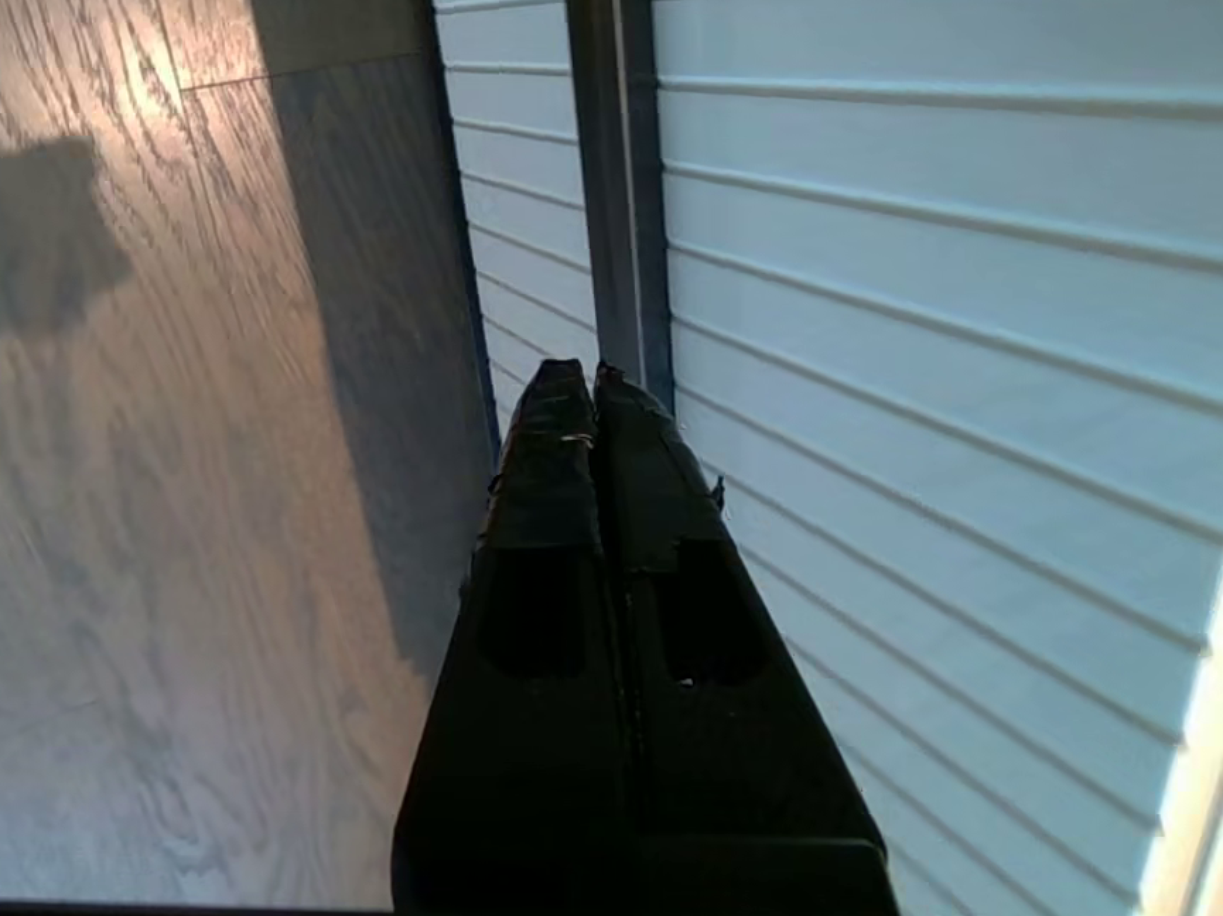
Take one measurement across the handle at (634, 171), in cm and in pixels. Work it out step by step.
Physical size ≈ 2.3 cm
Endpoints: (583, 175), (664, 169)
Size in the image = √((664 - 583)² + (175 - 169)²) = 81 px
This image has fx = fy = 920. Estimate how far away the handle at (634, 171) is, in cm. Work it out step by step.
Depth = focal length · physical size / size in the image = 920 · 2.3 / 81 = 26.1 cm
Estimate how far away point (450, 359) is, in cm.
54.3
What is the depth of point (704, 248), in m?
0.238
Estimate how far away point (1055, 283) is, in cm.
15.7
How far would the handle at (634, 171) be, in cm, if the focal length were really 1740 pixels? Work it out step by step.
Depth = focal length · physical size / size in the image = 1740 · 2.3 / 81 = 49.4 cm
